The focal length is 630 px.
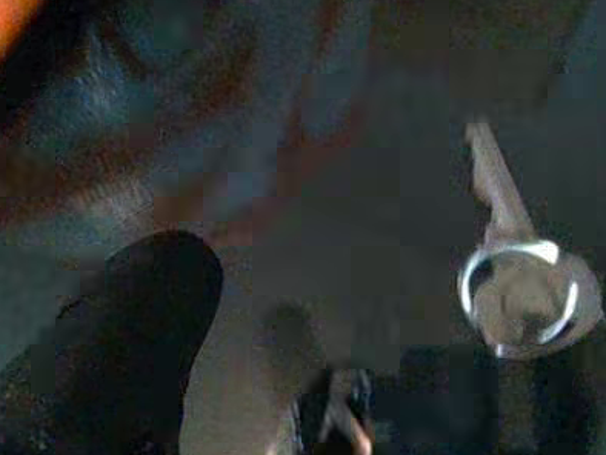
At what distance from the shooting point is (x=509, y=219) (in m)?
0.134

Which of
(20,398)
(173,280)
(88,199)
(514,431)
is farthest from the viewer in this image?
(88,199)

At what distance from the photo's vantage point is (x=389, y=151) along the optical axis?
15.0 cm

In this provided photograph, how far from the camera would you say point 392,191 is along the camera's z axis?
5.82 inches

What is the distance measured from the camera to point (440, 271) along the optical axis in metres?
0.140

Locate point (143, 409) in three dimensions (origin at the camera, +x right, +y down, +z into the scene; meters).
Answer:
(-0.018, 0.021, 0.073)

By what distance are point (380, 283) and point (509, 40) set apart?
6.7cm

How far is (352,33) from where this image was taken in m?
0.161

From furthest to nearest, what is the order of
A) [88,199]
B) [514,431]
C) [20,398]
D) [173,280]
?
1. [88,199]
2. [514,431]
3. [173,280]
4. [20,398]

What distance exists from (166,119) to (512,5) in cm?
9.3

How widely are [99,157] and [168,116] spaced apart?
0.072 ft

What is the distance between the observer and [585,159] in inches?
5.41

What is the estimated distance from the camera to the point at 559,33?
14.6 cm

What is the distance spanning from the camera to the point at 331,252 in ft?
0.488

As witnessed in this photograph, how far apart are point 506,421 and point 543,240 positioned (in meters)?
0.040

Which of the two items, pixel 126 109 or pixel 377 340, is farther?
pixel 126 109

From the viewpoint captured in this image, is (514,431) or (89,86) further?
(89,86)

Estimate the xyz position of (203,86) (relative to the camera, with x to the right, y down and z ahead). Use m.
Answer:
(-0.026, -0.037, 0.168)

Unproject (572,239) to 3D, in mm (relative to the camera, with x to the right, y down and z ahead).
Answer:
(60, 3, 135)

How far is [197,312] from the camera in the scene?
92mm

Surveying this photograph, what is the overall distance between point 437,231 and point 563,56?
52mm

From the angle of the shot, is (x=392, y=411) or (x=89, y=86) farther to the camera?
(x=89, y=86)

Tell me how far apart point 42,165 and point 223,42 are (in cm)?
5.9
